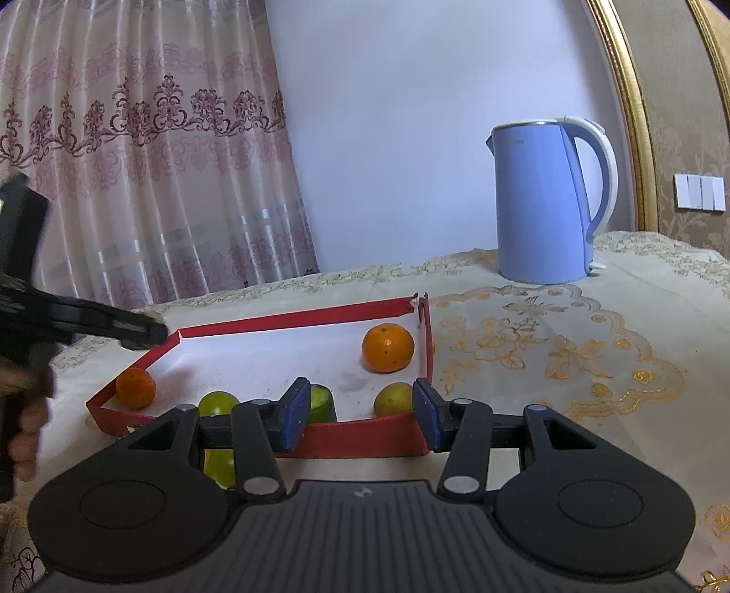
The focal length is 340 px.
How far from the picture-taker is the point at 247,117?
1.154 m

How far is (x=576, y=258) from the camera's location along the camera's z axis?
407 millimetres

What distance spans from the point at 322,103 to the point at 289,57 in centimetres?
30.4

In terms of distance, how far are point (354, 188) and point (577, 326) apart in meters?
1.082

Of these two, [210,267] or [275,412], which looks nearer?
[275,412]

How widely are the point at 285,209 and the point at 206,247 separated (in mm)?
433

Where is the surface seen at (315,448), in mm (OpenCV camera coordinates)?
(-29, 89, 197)

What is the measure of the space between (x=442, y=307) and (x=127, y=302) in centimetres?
94.9

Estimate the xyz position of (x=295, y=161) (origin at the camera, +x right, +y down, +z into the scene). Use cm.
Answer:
(-28.1, -60.2, 132.6)

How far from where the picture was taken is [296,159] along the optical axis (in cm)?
132.4

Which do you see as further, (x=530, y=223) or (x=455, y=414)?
(x=530, y=223)

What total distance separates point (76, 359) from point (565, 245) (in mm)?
842

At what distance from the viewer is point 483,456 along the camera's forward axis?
0.214ft

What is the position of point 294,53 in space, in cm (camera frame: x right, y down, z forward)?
(-28.8, -105.3, 112.5)

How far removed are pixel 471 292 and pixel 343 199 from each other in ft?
3.112

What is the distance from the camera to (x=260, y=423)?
8.0 cm

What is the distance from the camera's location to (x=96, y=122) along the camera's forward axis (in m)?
0.704

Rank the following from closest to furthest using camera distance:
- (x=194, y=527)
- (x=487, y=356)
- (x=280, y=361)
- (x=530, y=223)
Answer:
(x=194, y=527), (x=487, y=356), (x=280, y=361), (x=530, y=223)

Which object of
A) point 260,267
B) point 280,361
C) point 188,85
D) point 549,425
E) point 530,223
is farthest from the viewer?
point 260,267

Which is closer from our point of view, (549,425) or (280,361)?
(549,425)

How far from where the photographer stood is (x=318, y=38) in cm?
105.0

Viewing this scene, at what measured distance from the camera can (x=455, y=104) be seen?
929 millimetres

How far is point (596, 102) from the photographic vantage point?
2.210ft
